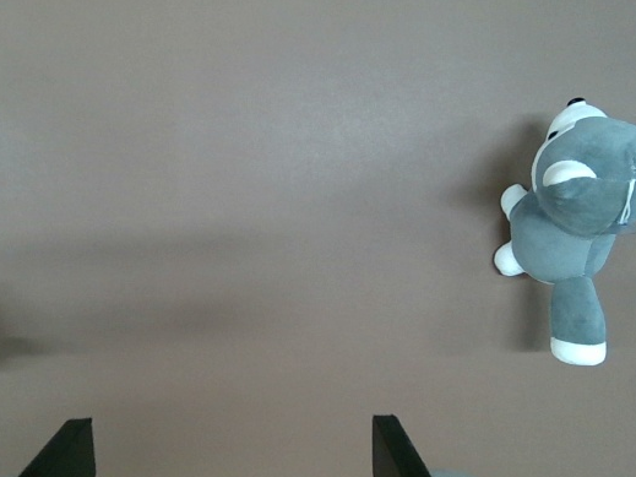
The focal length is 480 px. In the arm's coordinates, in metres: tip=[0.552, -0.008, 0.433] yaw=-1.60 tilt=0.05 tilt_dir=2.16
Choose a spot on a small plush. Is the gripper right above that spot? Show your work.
Small plush: pixel (593, 169)
Spot straight below the gripper: (266, 249)
Gap right in the image ~ 0.303 m
Gap up in the image ~ 0.092 m
Image right, in the arm's axes = (cos(yaw), sin(yaw)) = (cos(-1.60), sin(-1.60)) = (-0.029, -1.000)
Image up, in the arm's axes = (-sin(yaw), cos(yaw)) = (1.000, -0.029)
Move = gap right * image right + gap up * image up = 0.303 * (-0.029, -1.000) + 0.092 * (1.000, -0.029) = (0.083, -0.306) m
Target = tip + move = (0.552, -0.008) + (0.083, -0.306) = (0.635, -0.314) m
Length of the move = sqrt(0.083**2 + (-0.306)**2) = 0.317 m
Lined up (within 0.02 m)? 0.317 >= 0.02, so no
